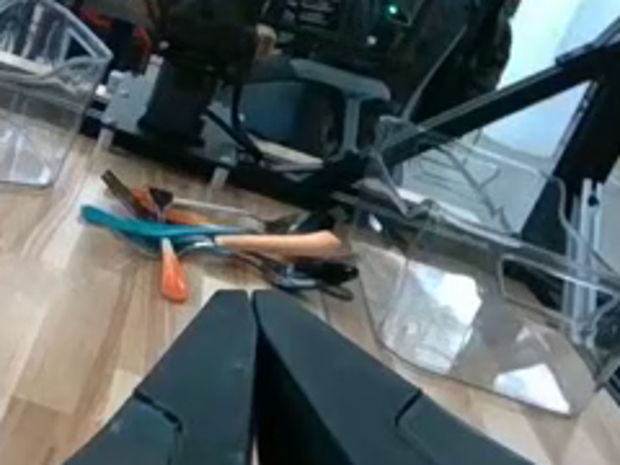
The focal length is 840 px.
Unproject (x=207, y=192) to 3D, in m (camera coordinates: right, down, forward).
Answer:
(-0.090, -0.035, 0.724)

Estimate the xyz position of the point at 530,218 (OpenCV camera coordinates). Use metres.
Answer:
(0.200, -0.014, 0.814)

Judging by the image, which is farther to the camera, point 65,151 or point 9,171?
point 65,151

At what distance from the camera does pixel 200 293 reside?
556mm

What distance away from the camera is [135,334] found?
1.560 feet

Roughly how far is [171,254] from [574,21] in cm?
513.4

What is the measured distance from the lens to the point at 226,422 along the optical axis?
7.0 centimetres

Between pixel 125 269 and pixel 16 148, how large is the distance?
0.536 ft

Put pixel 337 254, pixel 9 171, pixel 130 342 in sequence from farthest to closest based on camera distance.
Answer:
1. pixel 337 254
2. pixel 9 171
3. pixel 130 342

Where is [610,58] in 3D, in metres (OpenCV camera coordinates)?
(0.255, -0.151, 0.759)

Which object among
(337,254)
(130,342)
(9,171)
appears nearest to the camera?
(130,342)

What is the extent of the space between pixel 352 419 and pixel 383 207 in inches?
28.26

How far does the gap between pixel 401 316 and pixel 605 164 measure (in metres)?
0.284

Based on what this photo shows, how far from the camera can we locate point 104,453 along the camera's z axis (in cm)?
6.4

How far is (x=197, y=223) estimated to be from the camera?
650mm

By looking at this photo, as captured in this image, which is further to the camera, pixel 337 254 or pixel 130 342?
pixel 337 254

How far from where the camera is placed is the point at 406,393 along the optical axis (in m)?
0.078

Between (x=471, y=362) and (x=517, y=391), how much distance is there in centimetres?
3.5

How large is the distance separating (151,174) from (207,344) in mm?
642

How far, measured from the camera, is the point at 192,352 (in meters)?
0.085

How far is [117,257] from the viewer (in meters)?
0.553

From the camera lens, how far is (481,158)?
817 mm
